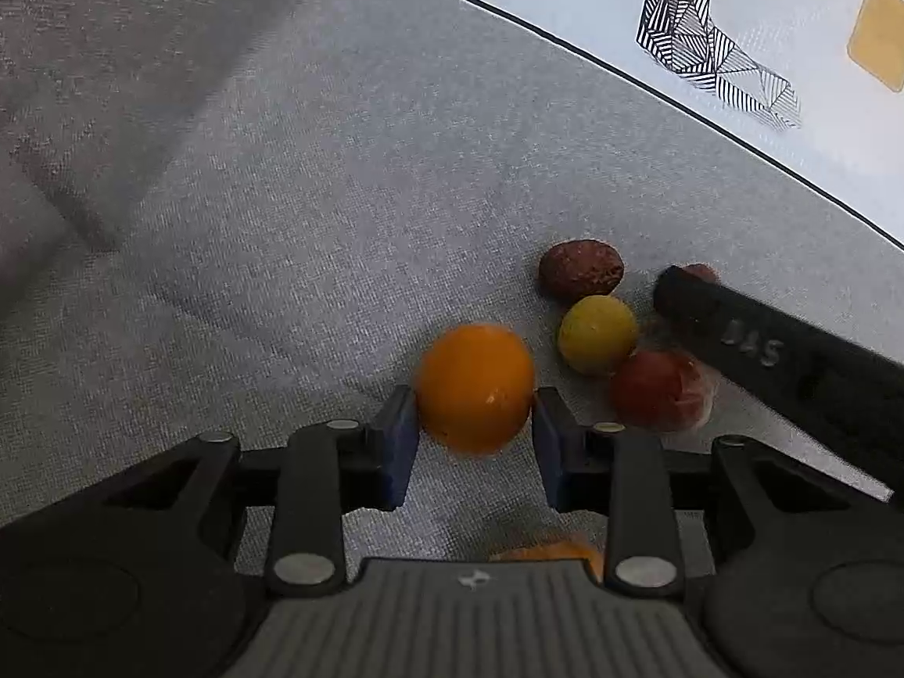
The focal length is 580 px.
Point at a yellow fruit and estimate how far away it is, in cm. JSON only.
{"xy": [597, 335], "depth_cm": 18.9}
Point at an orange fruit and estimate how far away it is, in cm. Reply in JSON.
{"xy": [476, 377], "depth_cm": 14.0}
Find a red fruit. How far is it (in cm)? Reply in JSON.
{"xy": [662, 391], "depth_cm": 18.1}
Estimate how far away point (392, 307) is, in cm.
19.3
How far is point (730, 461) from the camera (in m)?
0.086
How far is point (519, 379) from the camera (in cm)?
14.4
